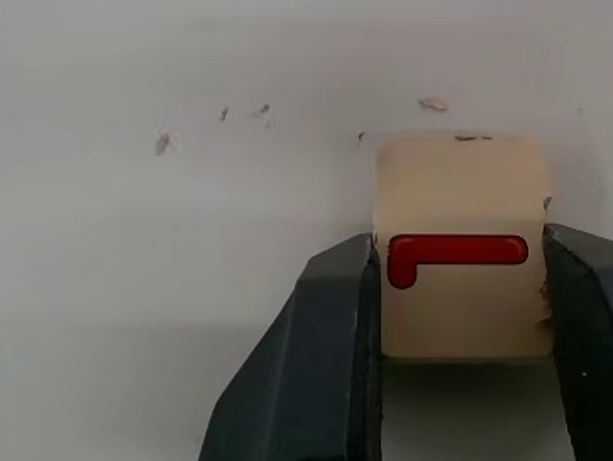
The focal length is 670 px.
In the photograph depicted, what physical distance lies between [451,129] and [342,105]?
0.020 m

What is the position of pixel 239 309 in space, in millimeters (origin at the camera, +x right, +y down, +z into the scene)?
(-10, 12, 108)

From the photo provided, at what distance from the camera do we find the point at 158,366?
0.106 m

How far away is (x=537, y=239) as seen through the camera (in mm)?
93

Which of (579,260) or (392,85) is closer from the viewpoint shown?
(579,260)

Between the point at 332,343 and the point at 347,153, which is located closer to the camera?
the point at 332,343

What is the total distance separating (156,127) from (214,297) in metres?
0.035

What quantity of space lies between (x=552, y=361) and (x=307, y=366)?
46 mm

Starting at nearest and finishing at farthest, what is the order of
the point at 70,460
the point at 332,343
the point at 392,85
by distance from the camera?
the point at 332,343 < the point at 70,460 < the point at 392,85

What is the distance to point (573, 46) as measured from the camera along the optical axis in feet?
0.393

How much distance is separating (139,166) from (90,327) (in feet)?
0.095

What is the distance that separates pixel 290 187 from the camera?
116mm

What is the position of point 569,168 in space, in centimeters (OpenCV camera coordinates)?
(4.5, -1.0, 10.9)

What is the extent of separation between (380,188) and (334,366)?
39 mm

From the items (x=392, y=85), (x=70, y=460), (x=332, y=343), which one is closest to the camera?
(x=332, y=343)

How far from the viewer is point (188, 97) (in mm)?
127

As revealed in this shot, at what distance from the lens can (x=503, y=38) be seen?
0.403 ft

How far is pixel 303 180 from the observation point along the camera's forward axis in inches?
4.57

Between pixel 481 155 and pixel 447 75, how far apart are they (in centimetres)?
2.8

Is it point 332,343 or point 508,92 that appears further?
point 508,92

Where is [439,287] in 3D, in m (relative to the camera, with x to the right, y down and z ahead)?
(0.019, 0.008, 0.093)

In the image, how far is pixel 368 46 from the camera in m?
0.126

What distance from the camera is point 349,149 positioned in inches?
4.62
